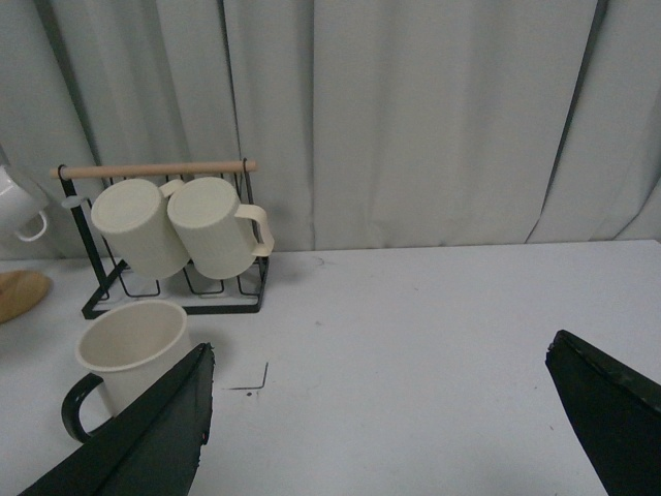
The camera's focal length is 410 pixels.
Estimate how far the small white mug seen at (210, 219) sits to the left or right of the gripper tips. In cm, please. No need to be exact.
Left 13 centimeters.

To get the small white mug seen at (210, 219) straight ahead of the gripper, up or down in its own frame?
Down.

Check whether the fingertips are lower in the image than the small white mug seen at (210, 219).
Yes.

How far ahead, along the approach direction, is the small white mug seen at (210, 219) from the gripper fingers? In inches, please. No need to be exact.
12 inches.

